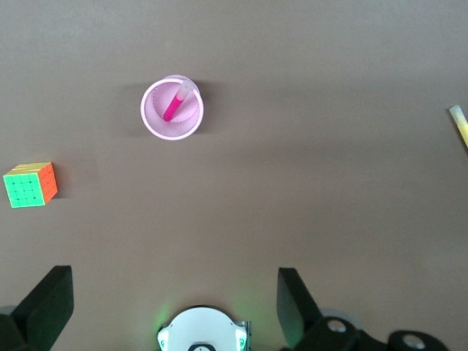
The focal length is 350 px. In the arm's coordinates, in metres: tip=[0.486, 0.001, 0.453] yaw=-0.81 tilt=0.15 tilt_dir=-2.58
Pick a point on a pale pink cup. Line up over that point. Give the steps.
Pale pink cup: pixel (173, 110)
Where the gripper would land: (199, 130)
Gap right in the image ~ -0.041 m
Gap up in the image ~ 0.040 m
Image right, in the arm's axes = (cos(yaw), sin(yaw)) = (cos(-0.81), sin(-0.81)) = (0.689, -0.724)
Image up, in the arm's axes = (-sin(yaw), cos(yaw)) = (0.724, 0.689)
Move = gap right * image right + gap up * image up = -0.041 * (0.689, -0.724) + 0.040 * (0.724, 0.689) = (0.001, 0.057) m
Target = tip + move = (0.486, 0.001) + (0.001, 0.057) = (0.487, 0.058) m
Length of the move = sqrt(0.001**2 + 0.057**2) = 0.057 m
Lined up already (within 0.02 m)? 0.057 >= 0.02, so no
